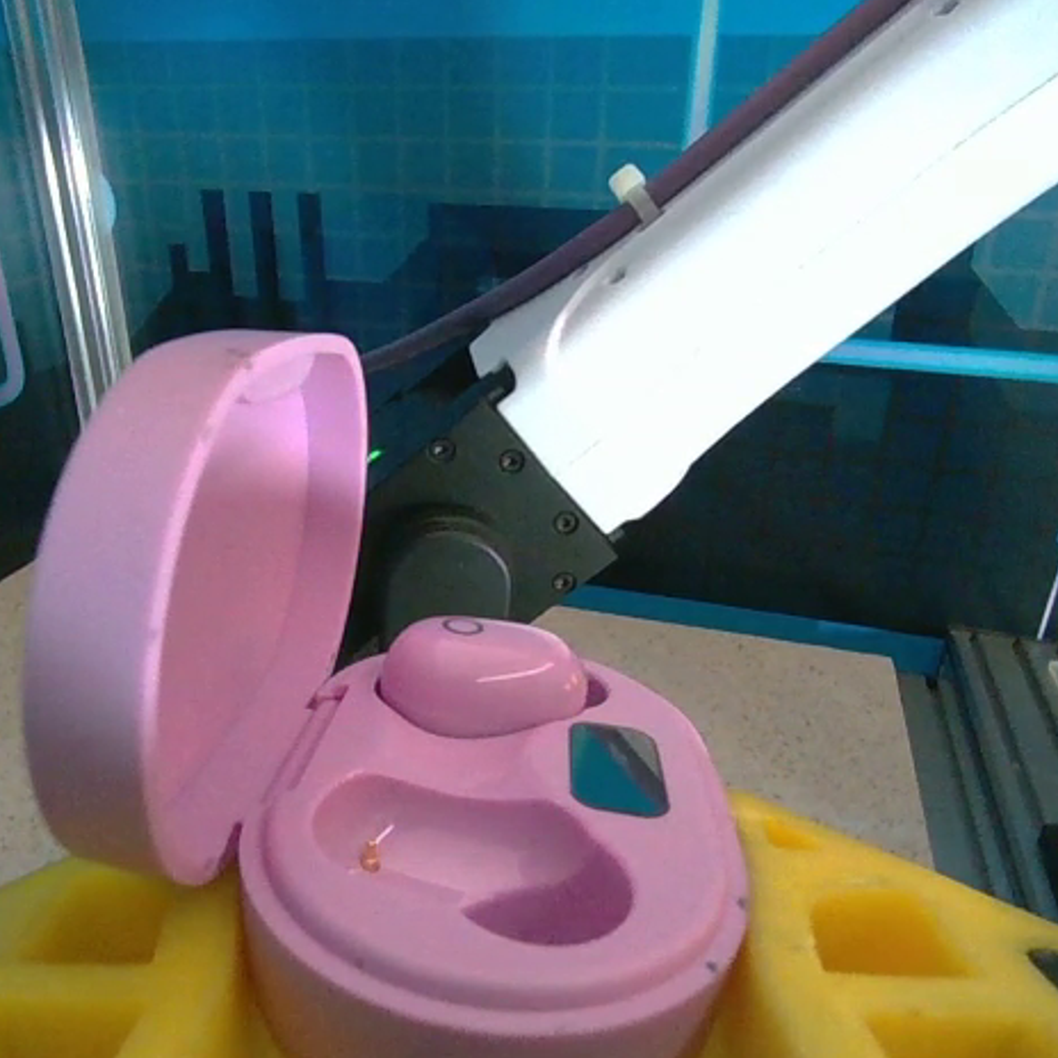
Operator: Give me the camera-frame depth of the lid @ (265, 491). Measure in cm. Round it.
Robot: 10 cm
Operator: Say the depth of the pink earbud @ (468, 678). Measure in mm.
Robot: 92 mm
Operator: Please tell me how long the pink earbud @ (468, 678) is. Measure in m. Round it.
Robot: 0.02 m
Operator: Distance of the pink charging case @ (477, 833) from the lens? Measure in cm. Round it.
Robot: 8 cm
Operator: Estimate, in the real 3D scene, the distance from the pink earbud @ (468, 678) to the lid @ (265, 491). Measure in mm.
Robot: 32 mm
